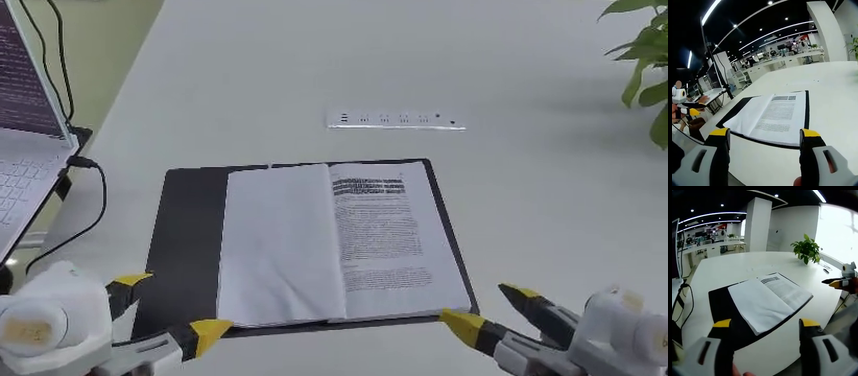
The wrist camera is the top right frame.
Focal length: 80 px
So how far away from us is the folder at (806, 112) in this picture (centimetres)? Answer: 28 centimetres
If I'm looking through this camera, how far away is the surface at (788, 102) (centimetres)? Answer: 37 centimetres
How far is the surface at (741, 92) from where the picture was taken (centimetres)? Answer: 80 centimetres
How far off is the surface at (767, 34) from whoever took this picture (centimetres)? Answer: 442 centimetres
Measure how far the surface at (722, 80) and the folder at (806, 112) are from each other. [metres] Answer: 0.76 metres
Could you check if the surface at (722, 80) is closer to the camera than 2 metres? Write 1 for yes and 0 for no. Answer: 1
